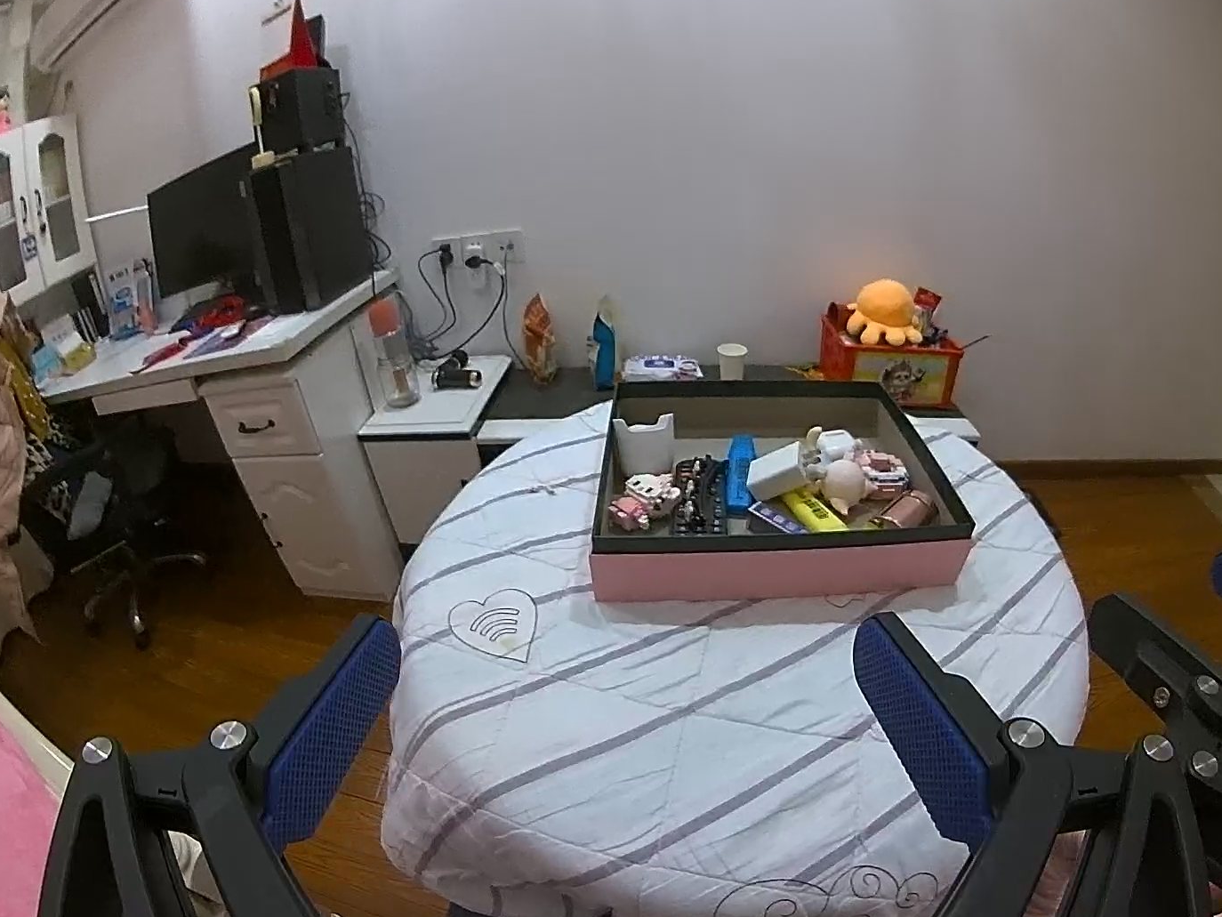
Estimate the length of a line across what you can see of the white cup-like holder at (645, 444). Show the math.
Actual span: about 5.2 cm
Edge pixels: (617, 448), (675, 442)
Span in pixels = sqrt((675 - 617)^2 + (448 - 442)^2) = 58 px
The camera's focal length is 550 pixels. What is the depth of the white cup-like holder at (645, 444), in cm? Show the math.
Distance = focal length * actual span / span in pixels = 550 * 5.2 / 58 = 49.3 cm
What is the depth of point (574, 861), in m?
0.232
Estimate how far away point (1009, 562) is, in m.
0.369
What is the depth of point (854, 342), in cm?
118.5
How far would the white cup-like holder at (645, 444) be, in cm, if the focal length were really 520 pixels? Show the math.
Distance = focal length * actual span / span in pixels = 520 * 5.2 / 58 = 46.6 cm
